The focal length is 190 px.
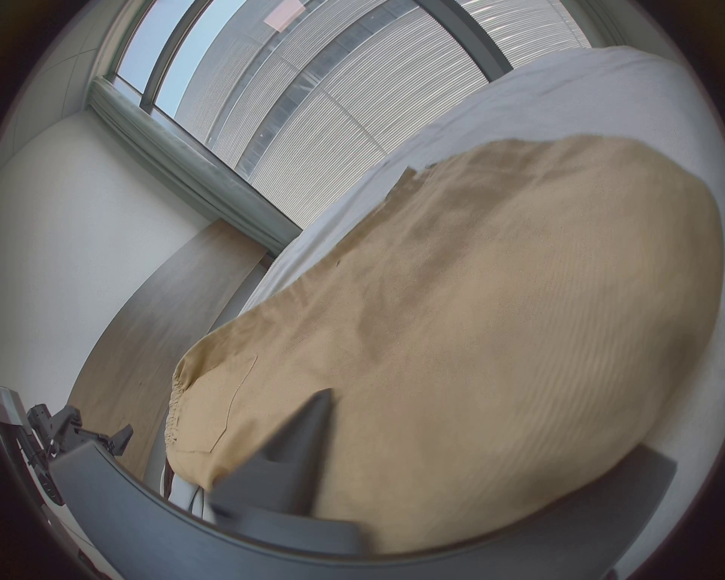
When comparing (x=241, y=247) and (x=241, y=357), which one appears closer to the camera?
(x=241, y=357)

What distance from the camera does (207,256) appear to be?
0.87m

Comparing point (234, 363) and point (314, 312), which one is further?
point (234, 363)

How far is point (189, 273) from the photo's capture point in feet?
2.51

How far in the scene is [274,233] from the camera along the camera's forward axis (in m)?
1.09

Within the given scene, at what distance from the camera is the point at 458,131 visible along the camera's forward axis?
232mm

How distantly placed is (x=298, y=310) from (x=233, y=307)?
890 millimetres

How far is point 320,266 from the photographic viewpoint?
26.0cm

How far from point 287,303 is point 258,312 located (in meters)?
0.06

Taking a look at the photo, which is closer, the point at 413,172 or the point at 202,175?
the point at 413,172

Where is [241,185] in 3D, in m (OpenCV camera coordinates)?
(-0.685, -0.597, 0.918)

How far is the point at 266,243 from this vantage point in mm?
1136

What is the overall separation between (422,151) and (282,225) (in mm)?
975

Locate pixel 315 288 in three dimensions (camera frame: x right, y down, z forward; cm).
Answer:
(-5.9, -0.2, 24.2)

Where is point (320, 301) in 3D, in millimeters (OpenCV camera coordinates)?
(-47, 12, 217)

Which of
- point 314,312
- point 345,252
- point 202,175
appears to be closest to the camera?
point 314,312

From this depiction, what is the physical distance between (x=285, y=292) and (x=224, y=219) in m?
1.14

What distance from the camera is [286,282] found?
0.41 metres

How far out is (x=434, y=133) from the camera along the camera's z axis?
0.34m

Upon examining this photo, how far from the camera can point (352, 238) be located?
25.0 centimetres

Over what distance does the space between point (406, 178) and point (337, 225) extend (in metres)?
0.19

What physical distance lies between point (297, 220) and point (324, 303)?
1.17m

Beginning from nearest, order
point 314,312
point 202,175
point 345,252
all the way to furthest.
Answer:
point 314,312 < point 345,252 < point 202,175
